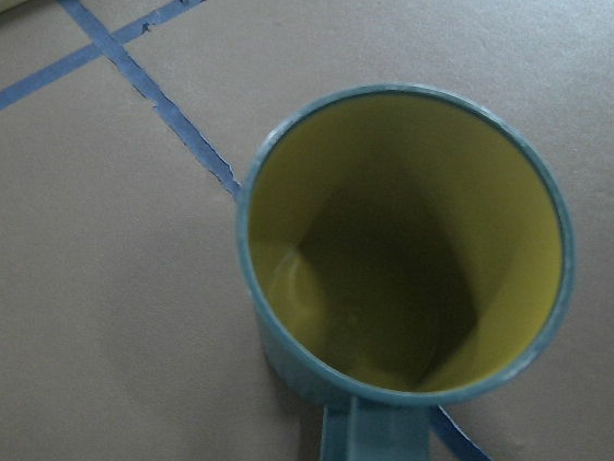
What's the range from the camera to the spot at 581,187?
9.6 inches

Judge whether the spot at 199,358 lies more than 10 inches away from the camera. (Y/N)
N

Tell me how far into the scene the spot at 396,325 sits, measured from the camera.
8.1 inches

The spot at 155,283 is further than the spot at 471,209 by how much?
1.8 inches

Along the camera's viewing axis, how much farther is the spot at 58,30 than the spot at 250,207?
5.2 inches

